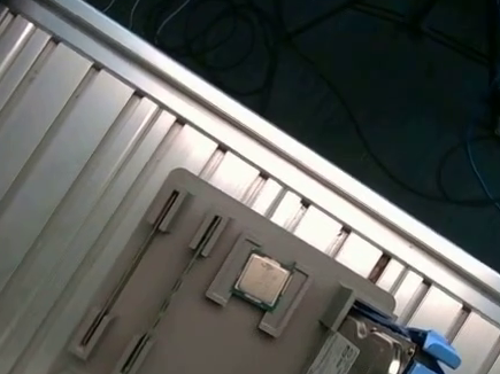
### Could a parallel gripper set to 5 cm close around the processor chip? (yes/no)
yes

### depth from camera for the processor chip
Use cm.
34.4 cm

